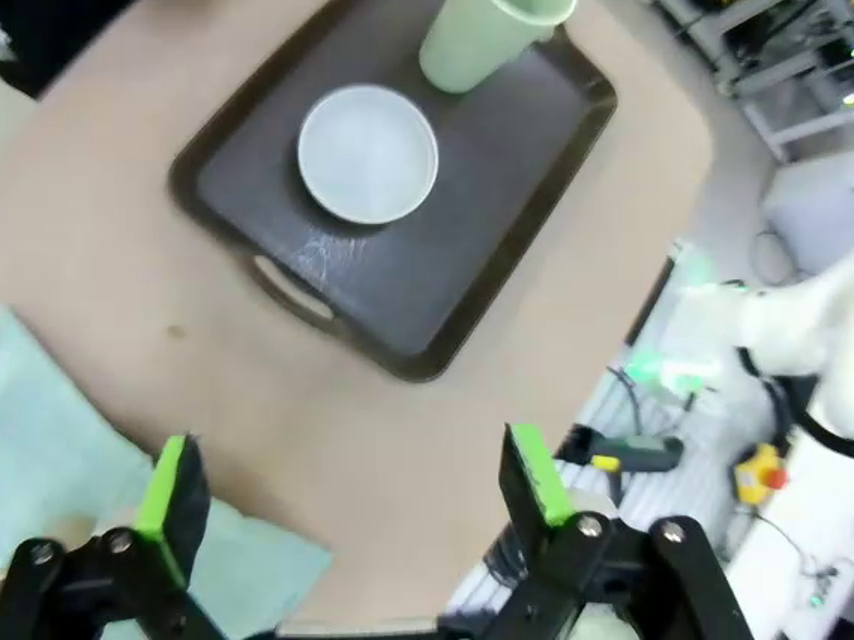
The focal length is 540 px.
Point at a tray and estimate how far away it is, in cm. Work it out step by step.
Pixel: (506, 205)
Endpoints: (276, 51), (525, 250)
Apparent size = sqrt((525 - 276)^2 + (250 - 51)^2) = 319 px
Real size: about 28.7 cm
Distance = focal length * real size / apparent size = 540 * 28.7 / 319 = 48.6 cm
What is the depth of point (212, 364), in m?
0.434
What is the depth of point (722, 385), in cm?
66.5
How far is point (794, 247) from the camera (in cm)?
187.3
